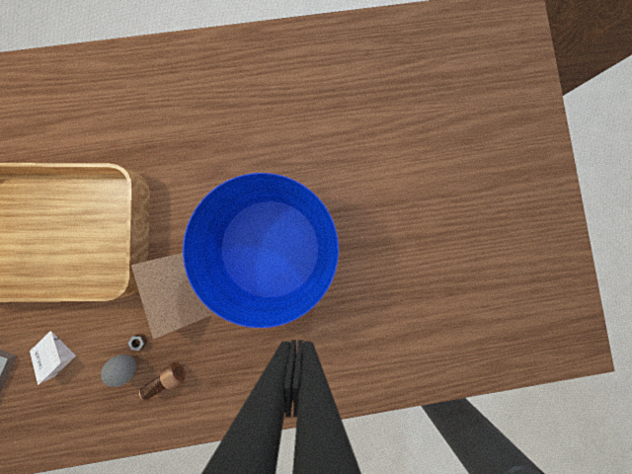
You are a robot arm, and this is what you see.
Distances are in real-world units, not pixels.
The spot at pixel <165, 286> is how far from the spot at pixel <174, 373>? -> 119 mm
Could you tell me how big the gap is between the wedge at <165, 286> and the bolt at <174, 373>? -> 45 mm
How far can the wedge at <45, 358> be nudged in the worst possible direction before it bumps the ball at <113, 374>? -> 57 mm
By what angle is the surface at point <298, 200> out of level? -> 73 degrees
